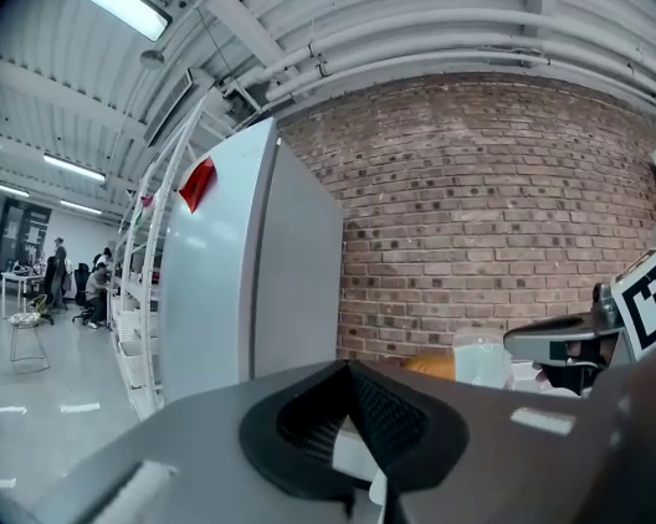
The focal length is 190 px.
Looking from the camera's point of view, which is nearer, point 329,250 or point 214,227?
point 214,227

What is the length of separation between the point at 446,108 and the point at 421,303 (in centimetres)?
113.1

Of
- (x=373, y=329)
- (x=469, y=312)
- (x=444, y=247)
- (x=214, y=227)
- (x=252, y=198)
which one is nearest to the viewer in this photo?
(x=252, y=198)

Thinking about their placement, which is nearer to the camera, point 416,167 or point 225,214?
point 225,214

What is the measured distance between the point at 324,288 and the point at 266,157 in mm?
487

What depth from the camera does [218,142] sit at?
35.47 inches

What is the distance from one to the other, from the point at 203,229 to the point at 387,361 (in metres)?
0.855

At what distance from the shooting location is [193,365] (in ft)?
1.321

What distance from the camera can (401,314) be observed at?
30.06 inches

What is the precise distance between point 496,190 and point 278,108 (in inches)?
74.30

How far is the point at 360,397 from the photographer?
86mm

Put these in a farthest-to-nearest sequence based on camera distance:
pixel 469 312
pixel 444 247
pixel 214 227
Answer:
pixel 444 247 → pixel 469 312 → pixel 214 227

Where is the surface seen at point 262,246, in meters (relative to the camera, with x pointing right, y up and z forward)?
(-0.151, 0.036, 0.429)

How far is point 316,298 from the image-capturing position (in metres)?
0.660

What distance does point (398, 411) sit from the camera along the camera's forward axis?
6.0 centimetres

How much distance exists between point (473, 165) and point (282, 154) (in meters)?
0.870

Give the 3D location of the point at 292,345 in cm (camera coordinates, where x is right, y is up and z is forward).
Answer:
(-10.8, -24.7, 52.5)

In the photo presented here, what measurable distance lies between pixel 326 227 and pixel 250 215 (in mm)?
381

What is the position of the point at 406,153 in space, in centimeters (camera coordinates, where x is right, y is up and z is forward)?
(40.9, 58.8, 87.7)

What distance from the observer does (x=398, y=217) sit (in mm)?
846

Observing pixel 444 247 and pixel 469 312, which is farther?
pixel 444 247

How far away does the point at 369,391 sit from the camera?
0.079 metres

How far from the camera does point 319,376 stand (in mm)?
86
